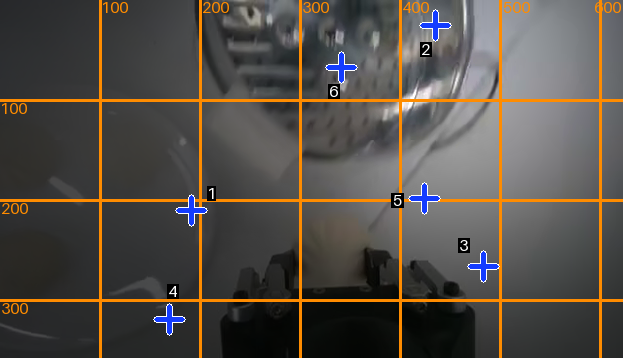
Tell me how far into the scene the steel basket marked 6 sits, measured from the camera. About 378 millimeters.
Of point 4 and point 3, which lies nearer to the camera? Looks like point 4.
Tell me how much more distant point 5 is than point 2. Point 5 sits 251 millimeters further back.
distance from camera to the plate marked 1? The camera is 452 millimeters from the plate marked 1.
